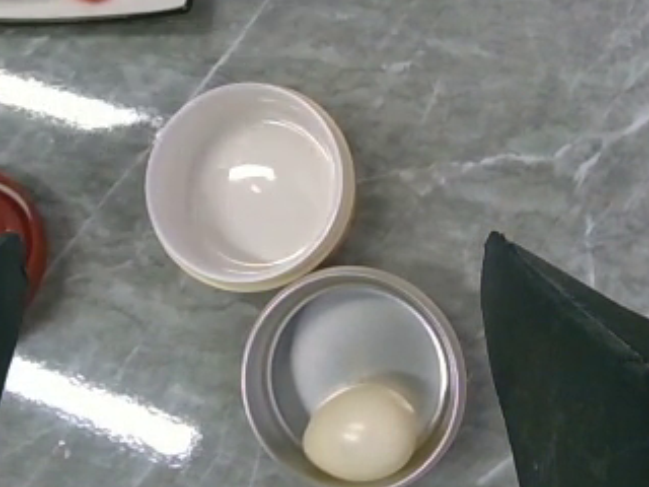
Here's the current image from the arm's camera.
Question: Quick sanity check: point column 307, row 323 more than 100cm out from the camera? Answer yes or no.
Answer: no

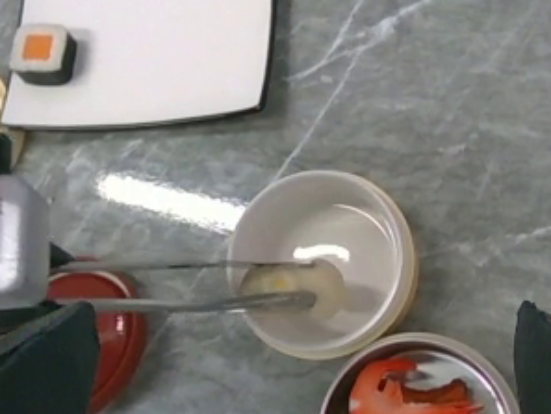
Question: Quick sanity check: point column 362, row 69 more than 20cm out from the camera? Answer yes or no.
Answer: yes

